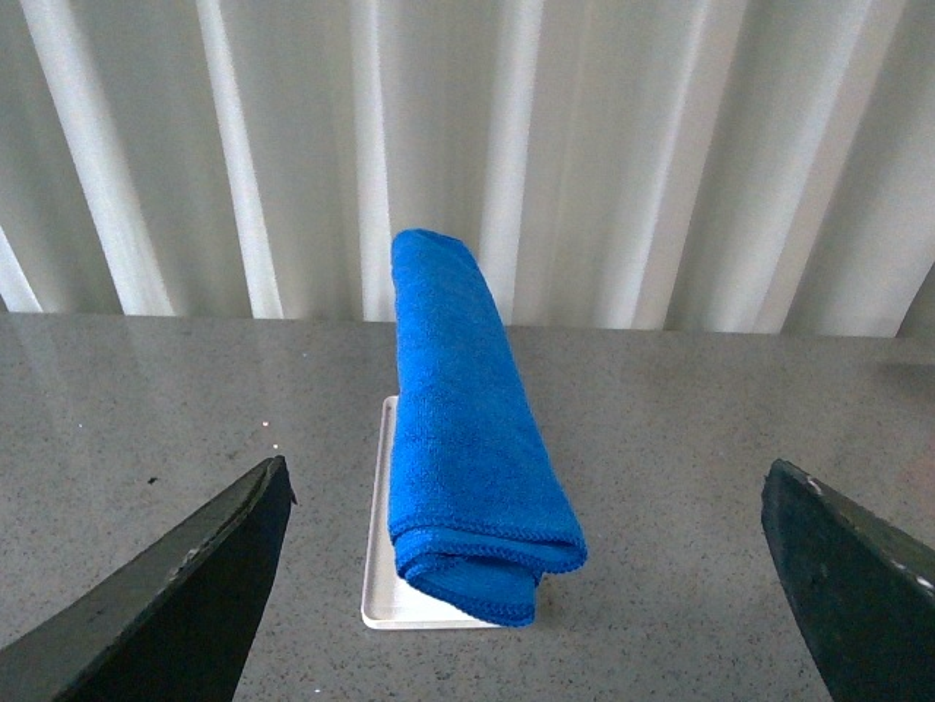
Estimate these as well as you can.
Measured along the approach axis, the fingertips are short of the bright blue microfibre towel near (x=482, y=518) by 0.126 m.
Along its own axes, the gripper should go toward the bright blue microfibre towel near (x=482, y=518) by 0.001 m left and 0.135 m down.
